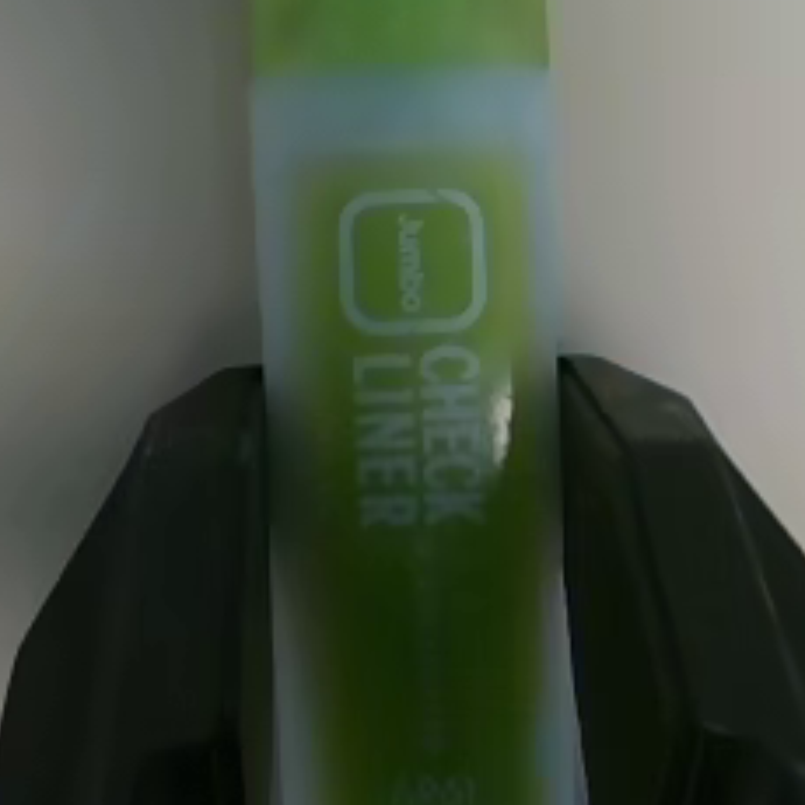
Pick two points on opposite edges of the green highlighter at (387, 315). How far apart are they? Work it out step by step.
True size ≈ 2.4 cm
Endpoints: (262, 320), (556, 310)
Size in the image = sqrt((556 - 262)^2 + (320 - 310)^2) = 294 px
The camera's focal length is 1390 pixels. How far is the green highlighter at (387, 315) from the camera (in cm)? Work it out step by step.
Distance from the camera = focal length * true size / size in the image = 1390 * 2.4 / 294 = 11.3 cm
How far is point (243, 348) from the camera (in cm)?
12.4
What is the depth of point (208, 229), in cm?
12.4
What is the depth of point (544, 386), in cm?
11.5
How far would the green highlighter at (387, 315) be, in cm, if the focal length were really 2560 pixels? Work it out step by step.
Distance from the camera = focal length * true size / size in the image = 2560 * 2.4 / 294 = 20.9 cm
